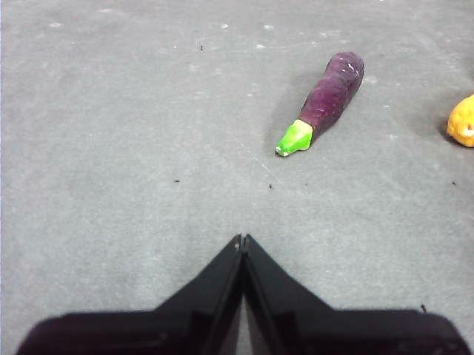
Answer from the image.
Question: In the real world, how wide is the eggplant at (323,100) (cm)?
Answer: Approx. 3.6 centimeters.

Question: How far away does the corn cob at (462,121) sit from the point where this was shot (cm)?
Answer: Approx. 29.4 centimeters.

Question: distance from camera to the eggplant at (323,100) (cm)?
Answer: Approx. 30.0 centimeters.

